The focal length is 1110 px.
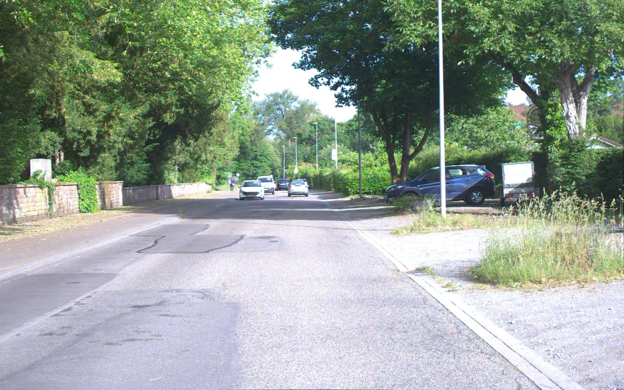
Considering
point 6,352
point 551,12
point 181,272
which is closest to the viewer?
point 6,352

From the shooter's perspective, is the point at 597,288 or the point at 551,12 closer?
the point at 597,288

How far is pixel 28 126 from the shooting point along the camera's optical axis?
3539cm

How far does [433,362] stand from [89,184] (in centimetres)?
4024

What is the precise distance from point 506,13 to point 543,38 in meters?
1.24

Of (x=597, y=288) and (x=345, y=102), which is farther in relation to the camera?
(x=345, y=102)

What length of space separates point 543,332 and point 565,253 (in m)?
4.40

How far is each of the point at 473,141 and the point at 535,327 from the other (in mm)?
55520

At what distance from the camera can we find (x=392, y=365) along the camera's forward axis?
347 inches

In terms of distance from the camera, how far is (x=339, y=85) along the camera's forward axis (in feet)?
188

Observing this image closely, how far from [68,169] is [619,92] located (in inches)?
954

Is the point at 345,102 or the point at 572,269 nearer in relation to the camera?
the point at 572,269

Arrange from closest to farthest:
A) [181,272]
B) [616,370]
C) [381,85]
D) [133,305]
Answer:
[616,370], [133,305], [181,272], [381,85]

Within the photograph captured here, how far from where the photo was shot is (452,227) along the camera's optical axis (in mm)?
28003

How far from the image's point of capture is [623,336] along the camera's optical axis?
987 centimetres

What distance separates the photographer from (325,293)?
563 inches

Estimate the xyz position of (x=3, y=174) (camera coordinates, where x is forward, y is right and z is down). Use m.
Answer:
(34.48, -9.51, -0.52)

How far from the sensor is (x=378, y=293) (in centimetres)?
1427

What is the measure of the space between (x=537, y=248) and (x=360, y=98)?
143 feet

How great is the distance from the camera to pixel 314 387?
797cm

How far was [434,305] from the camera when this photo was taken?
512 inches

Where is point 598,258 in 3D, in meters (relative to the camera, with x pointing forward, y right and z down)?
(15.14, 3.92, 0.91)

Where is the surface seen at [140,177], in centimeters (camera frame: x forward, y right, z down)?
(6575, -999, -78)
